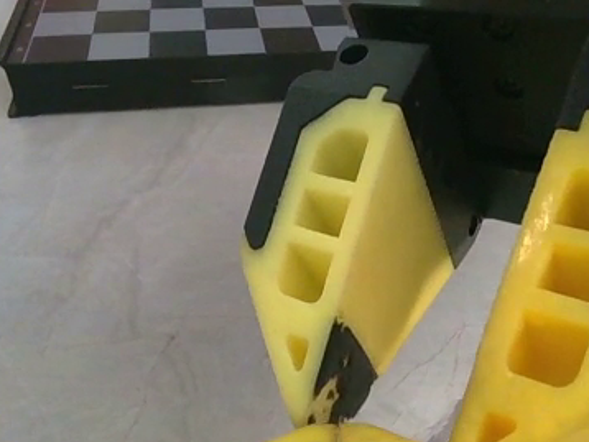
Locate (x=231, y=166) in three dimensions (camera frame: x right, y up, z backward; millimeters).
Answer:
(-40, 35, -417)

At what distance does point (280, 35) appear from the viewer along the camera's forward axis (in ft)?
1.558

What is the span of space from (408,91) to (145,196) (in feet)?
0.963

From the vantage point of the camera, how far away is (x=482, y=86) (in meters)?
0.132

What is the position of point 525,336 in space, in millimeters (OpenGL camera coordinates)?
(36, -18, -98)

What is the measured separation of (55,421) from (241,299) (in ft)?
0.333

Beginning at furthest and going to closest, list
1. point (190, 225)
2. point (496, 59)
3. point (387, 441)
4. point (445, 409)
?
point (190, 225), point (445, 409), point (496, 59), point (387, 441)

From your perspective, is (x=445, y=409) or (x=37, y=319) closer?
(x=445, y=409)

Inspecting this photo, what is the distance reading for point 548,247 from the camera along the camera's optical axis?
0.097 metres

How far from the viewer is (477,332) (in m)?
0.317

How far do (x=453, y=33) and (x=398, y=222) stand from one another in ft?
0.126

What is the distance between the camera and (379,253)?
0.400ft

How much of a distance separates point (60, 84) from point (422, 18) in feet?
1.217

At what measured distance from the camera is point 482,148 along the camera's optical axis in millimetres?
149

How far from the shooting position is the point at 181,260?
35.2cm

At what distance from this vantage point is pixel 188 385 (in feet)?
0.955

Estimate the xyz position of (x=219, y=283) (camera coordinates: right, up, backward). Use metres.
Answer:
(-0.038, -0.032, -0.339)

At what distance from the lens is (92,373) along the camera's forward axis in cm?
29.5

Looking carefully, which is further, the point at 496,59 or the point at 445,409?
the point at 445,409

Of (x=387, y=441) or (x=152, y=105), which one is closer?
(x=387, y=441)

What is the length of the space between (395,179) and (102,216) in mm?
287

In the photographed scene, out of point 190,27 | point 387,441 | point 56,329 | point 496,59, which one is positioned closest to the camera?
point 387,441

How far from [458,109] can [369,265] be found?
46mm
